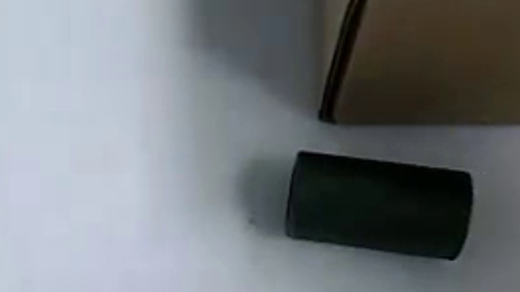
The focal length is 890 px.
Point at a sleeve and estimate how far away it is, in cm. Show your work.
Position in the image: (379, 204)
Edge pixels: (289, 194), (468, 218)
Size in the image = √((468 − 289)² + (218 − 194)²) = 181 px
Actual size ≈ 3.5 cm
Depth = focal length × actual size ÷ size in the image = 890 × 3.5 ÷ 181 = 17.2 cm
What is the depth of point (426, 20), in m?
0.16
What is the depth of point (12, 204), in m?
0.20
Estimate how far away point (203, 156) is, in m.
0.20
